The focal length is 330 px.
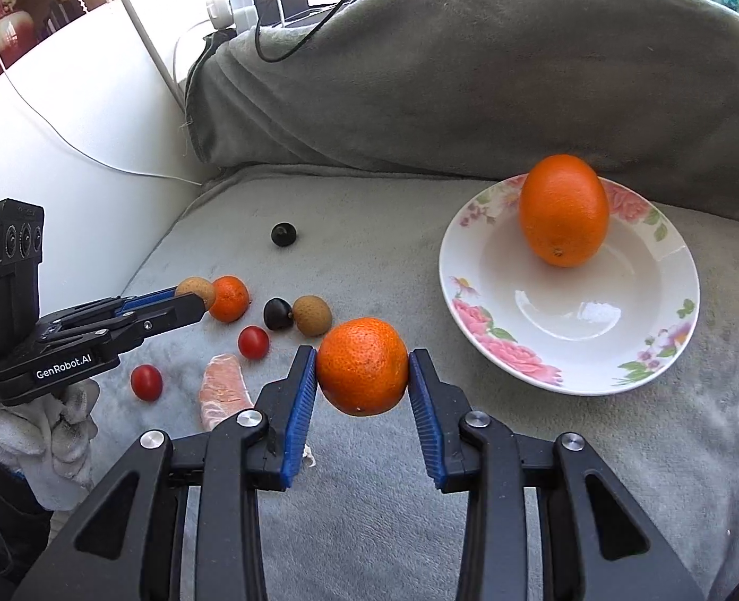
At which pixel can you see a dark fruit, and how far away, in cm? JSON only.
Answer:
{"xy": [277, 313], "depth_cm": 24.1}

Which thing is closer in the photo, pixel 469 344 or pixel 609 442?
pixel 609 442

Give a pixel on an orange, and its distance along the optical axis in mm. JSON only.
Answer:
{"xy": [563, 209], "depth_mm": 162}

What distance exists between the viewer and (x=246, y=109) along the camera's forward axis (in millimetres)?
342

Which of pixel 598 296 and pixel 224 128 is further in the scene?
pixel 224 128

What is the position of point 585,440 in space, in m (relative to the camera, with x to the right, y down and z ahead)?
(0.057, 0.038, 0.068)

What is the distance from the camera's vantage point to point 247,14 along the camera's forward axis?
0.256m

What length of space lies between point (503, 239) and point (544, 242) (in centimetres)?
4.4

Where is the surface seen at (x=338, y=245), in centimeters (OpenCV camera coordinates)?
(-2.8, -4.9, 28.8)

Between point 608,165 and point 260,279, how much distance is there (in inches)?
13.19

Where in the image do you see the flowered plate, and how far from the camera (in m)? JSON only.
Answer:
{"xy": [484, 331], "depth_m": 0.168}

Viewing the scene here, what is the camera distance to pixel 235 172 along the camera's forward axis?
0.453 metres

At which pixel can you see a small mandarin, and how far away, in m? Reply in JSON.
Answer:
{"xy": [361, 366], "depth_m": 0.108}

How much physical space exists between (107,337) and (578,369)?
23.6 cm

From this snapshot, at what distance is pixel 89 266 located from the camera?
333mm

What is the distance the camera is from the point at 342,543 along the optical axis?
141 millimetres

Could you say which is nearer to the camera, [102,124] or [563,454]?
[563,454]

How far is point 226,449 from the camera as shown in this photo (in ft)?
0.220

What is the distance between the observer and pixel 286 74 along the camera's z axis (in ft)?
0.831

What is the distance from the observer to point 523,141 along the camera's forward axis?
234 millimetres

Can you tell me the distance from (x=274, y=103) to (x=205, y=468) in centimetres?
36.2
